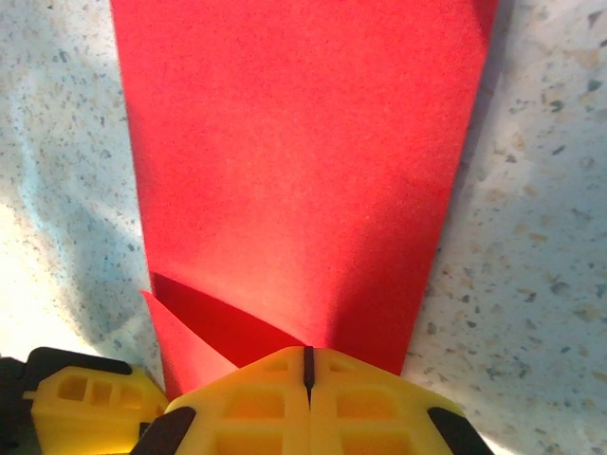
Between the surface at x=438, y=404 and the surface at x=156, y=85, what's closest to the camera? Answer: the surface at x=438, y=404
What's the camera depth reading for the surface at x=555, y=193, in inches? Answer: roughly 2.5 in
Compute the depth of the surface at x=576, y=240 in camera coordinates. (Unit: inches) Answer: roughly 2.5 in
